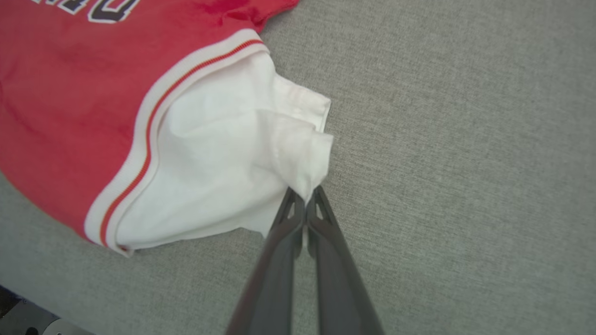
depth from camera for the point at <413, 186>
Use a full sentence. Looking through the camera, the point at <413, 186> is about 13.1 centimeters away.
depth from camera for the point at <425, 245>
Use a full sentence. Looking through the camera, the point at <425, 245> is about 12.9 centimeters away.
depth from camera for the point at <78, 260>
Use a full sentence. Looking through the camera, the point at <78, 260> is about 13.9 centimeters away.
depth from camera for the point at <308, 88>
Use a full sentence. Looking through the camera, the point at <308, 88> is about 13.6 centimeters away.
